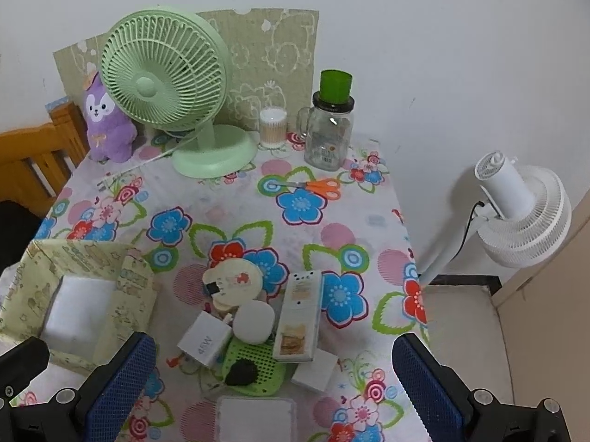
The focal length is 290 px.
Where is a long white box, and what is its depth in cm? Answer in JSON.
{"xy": [299, 317], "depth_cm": 32.0}
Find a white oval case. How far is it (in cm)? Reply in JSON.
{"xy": [253, 322], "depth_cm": 32.9}
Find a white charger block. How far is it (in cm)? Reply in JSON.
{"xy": [204, 339], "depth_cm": 31.4}
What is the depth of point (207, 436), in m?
0.271
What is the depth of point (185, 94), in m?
0.327
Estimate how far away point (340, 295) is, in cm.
37.5
